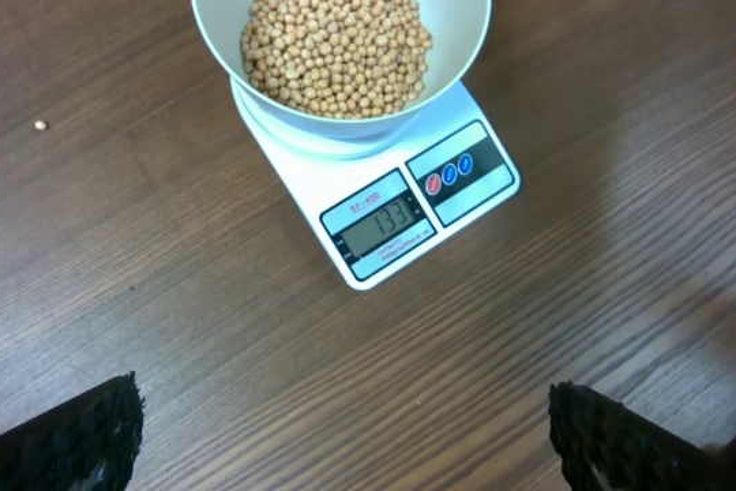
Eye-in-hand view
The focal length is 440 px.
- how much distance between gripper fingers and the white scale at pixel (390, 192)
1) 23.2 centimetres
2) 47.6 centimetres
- 1
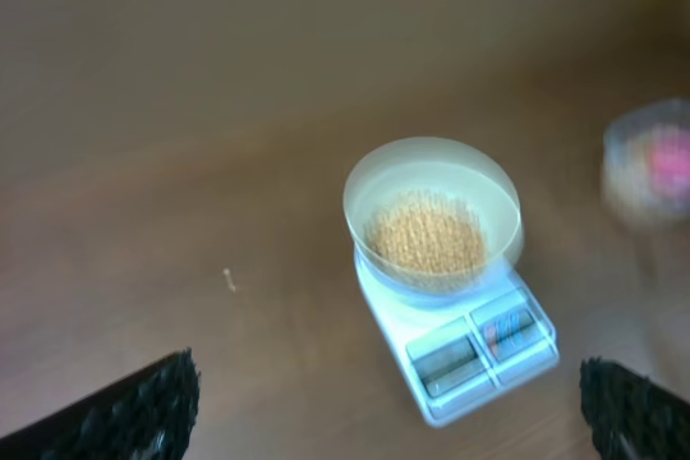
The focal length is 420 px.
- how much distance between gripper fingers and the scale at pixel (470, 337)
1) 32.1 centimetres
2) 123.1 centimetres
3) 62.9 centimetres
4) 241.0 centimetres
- 1
